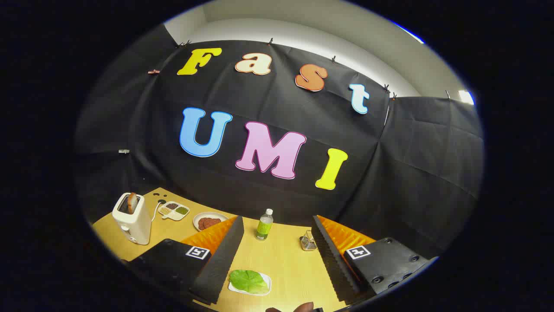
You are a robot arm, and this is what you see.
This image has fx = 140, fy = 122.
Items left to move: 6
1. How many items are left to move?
6 items
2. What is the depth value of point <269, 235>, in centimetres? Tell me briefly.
The camera is separated from point <269, 235> by 67.4 centimeters.
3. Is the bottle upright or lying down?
Standing upright
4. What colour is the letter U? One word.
Blue
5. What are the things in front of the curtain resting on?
They are on a light wooden table.
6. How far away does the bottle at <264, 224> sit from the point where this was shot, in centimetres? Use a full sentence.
The distance from the camera to the bottle at <264, 224> comes out to 58.2 centimeters.
